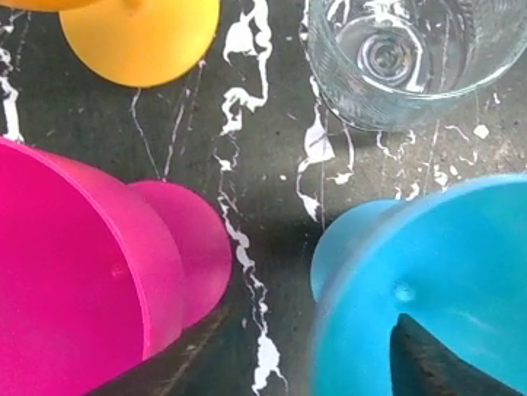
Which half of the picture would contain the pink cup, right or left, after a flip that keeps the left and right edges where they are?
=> Left.
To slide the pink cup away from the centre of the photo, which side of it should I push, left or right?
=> Right.
